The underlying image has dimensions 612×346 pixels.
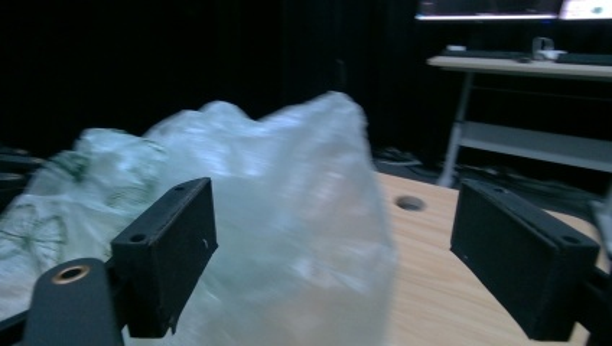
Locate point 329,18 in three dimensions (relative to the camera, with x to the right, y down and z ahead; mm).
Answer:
(139, -888, 1794)

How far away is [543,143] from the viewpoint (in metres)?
1.57

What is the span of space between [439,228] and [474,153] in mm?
1768

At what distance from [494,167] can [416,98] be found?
662mm

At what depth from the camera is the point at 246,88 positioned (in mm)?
1652

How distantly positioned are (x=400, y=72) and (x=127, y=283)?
2051 millimetres

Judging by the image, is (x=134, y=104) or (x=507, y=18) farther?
(x=507, y=18)

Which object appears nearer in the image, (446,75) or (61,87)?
(61,87)

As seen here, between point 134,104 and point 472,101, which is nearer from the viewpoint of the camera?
point 134,104

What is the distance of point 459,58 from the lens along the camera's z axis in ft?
4.52

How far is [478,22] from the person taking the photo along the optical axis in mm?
1607

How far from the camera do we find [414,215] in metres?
0.49

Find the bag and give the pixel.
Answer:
(289,215)

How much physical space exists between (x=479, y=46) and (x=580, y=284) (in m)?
1.93

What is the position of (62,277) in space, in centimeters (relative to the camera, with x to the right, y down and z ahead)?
(-4.8, 2.1, 6.1)

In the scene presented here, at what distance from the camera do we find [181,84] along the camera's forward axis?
1428 mm

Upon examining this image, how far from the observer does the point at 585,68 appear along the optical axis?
115.6cm

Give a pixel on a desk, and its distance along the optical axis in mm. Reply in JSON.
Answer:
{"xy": [520, 68], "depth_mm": 1219}

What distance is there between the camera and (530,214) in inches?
2.96
